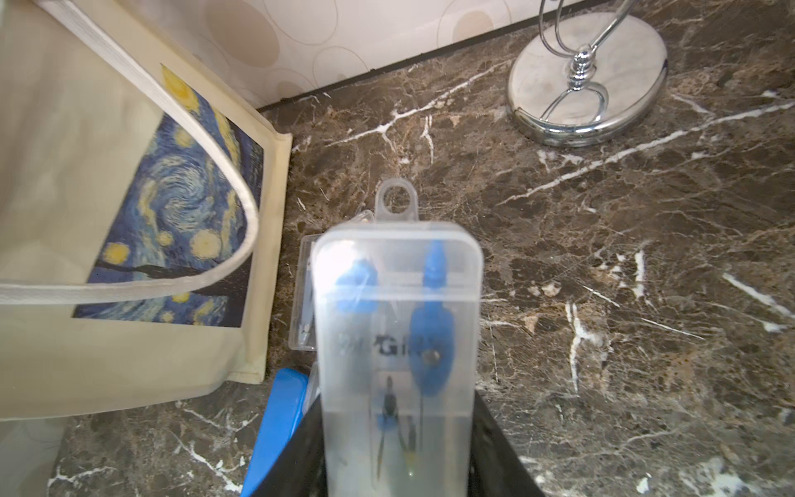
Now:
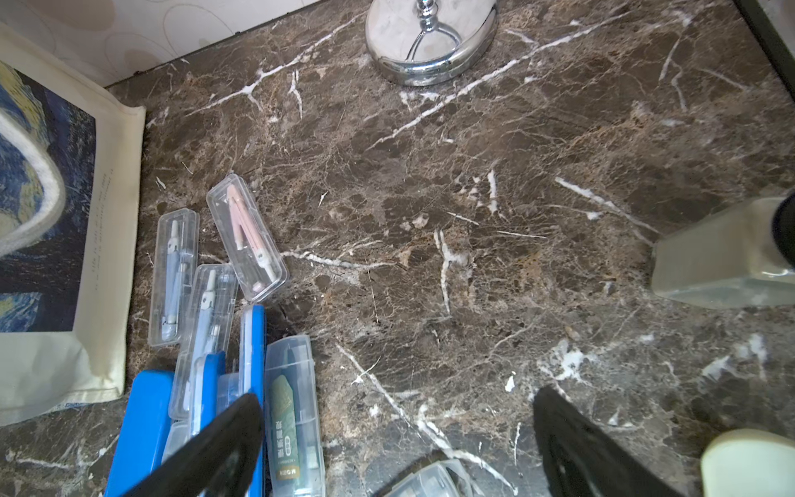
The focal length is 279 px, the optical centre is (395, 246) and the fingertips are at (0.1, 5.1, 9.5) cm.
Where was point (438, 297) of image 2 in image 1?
[565, 372]
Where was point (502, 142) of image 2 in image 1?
[656, 222]
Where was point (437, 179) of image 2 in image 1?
[574, 248]
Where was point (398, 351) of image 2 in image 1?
[516, 415]
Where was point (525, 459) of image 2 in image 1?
out of view
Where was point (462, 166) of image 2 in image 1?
[605, 240]
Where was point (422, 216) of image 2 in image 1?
[554, 284]
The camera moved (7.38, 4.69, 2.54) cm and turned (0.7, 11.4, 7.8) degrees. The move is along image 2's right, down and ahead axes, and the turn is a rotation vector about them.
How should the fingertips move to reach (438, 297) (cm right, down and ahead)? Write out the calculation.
In image 1: (565, 372)
Lens distortion: small
Corrected for the turn = (565, 372) rotated by (-0.7, -11.4, -7.8) degrees = (511, 345)
Parallax in x = 511 - 438 = 73 px
Pixels from centre = 511 - 395 = 116 px
Depth = (focal length * move right - pixels from centre * move ahead) / parallax = (279 * 7.38 - 116 * 2.54) / 73 = (2059.02 - 294.64) / 73 = 1764.38 / 73 = 24.2 cm
Right of the camera ~ 3.7 cm
Down from the camera ~ 4.1 cm
From the fingertips = (right, down, depth) - fingertips = (3.7, 4.1, 24.2) - (0.1, 5.1, 9.5) = (3.6, -1.0, 14.7) cm
Between the fingers? no
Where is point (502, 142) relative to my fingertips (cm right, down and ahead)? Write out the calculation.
In image 1: (656, 222)
Lens distortion: small
Corrected for the turn = (656, 222) rotated by (-0.7, -11.4, -7.8) degrees = (563, 202)
Parallax in x = 563 - 502 = 61 px
Pixels from centre = 563 - 395 = 168 px
Depth = (focal length * move right - pixels from centre * move ahead) / parallax = (279 * 7.38 - 168 * 2.54) / 61 = (2059.02 - 426.72) / 61 = 1632.3 / 61 = 26.8 cm
Right of the camera ~ 10.2 cm
Down from the camera ~ -9.3 cm
From the fingertips = (right, down, depth) - fingertips = (10.2, -9.3, 26.8) - (0.1, 5.1, 9.5) = (10.1, -14.4, 17.3) cm
Between the fingers? no
